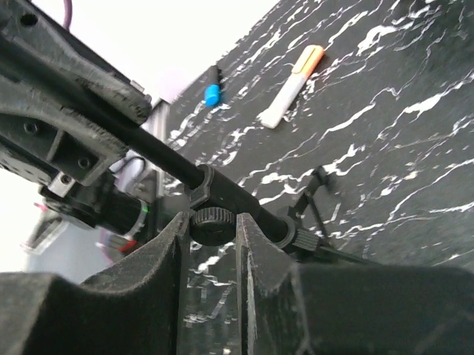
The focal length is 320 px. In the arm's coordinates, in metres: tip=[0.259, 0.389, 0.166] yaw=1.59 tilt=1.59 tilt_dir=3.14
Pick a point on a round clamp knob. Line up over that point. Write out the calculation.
Round clamp knob: pixel (213, 220)
Where the gripper would land: (213, 219)
Gap right in the image ≈ 0.005 m
Gap up in the image ≈ -0.006 m
Image right, in the arm's axes = (cos(yaw), sin(yaw)) = (cos(1.59), sin(1.59)) = (-0.019, 1.000)
Image up, in the arm's axes = (-sin(yaw), cos(yaw)) = (-1.000, -0.019)
Move = gap right × image right + gap up × image up = 0.005 × (-0.019, 1.000) + (-0.006) × (-1.000, -0.019) = (0.006, 0.005) m
New position = tip + move = (0.259, 0.389) + (0.006, 0.005) = (0.265, 0.394) m
Length of the move = √(0.006² + 0.005²) = 0.008 m
Lined up before moving (within 0.02 m)? 0.008 < 0.02, so yes
